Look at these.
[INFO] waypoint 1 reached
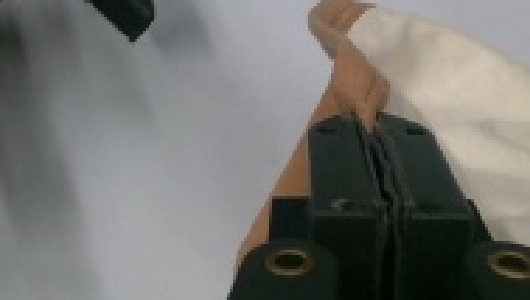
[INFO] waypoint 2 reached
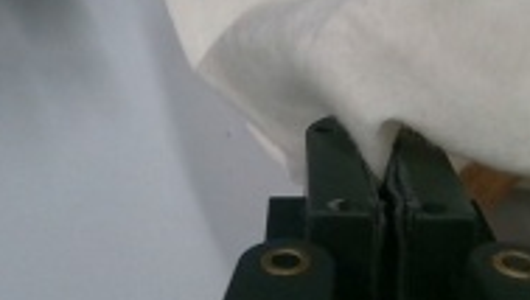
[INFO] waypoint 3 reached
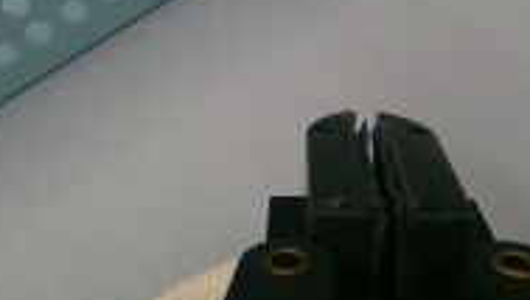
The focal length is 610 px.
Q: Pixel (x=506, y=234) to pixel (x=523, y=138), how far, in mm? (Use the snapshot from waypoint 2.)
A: 67 millimetres
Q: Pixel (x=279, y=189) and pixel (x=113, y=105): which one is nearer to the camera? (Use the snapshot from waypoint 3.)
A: Pixel (x=279, y=189)
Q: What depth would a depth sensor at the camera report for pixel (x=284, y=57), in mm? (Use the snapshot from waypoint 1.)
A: 247 millimetres
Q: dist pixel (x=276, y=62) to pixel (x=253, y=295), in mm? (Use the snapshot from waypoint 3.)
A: 170 millimetres
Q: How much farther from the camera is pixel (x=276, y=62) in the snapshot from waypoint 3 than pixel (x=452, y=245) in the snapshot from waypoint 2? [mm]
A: 155 millimetres
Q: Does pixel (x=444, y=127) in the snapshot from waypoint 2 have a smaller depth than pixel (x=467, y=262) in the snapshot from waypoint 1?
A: No
